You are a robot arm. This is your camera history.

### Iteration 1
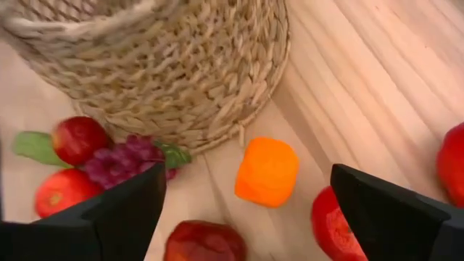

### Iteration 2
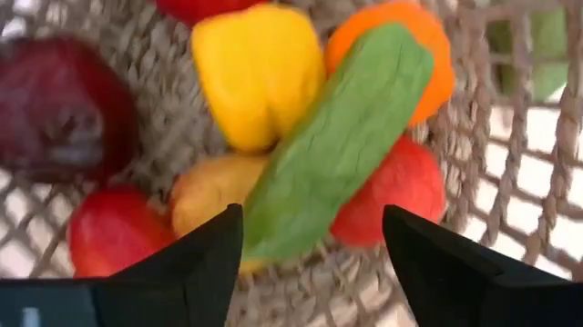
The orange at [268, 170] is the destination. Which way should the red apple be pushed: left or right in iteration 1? right
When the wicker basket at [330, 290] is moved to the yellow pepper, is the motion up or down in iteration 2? up
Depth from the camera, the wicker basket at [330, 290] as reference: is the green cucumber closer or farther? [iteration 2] closer
